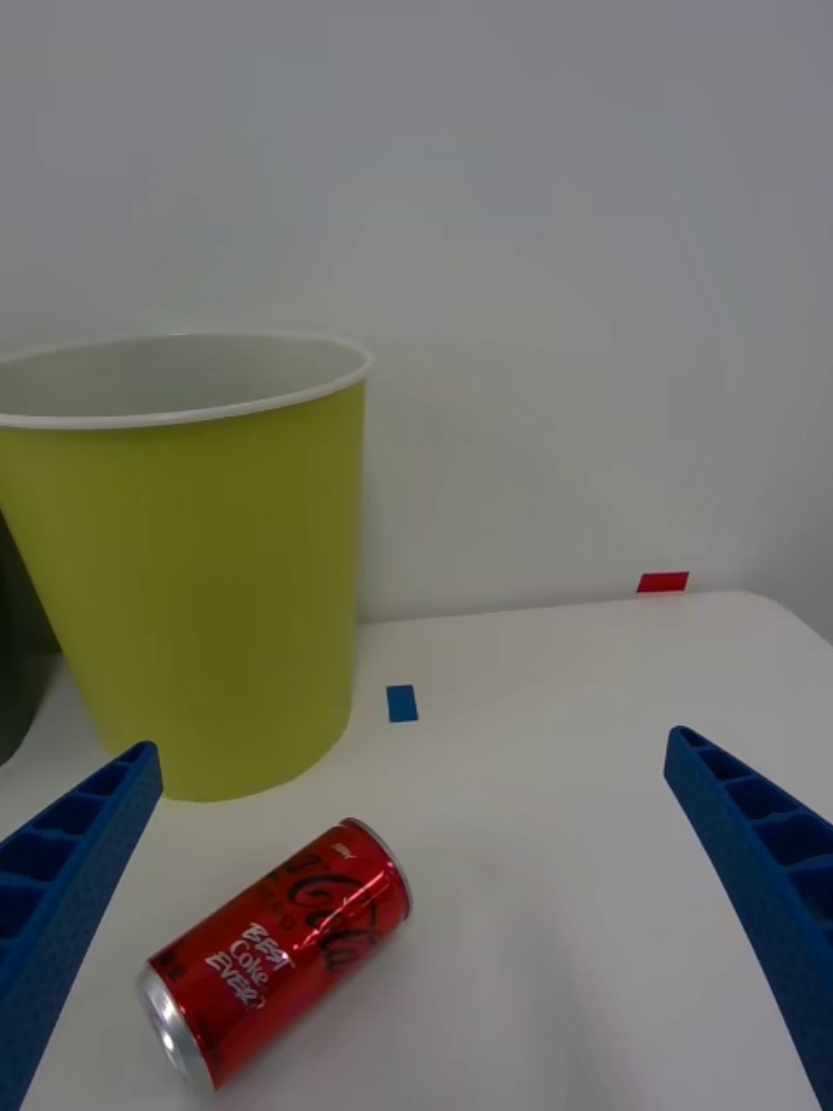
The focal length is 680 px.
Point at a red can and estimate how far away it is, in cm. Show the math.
Position in the image: (221, 993)
Edge pixels: (231, 900), (318, 999)
Size in the image = √((318 - 231)² + (999 - 900)²) = 132 px
Real size ≈ 5.2 cm
Distance = focal length × real size / size in the image = 680 × 5.2 / 132 = 26.8 cm
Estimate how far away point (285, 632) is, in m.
0.348
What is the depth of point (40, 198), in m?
0.391
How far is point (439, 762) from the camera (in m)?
0.412
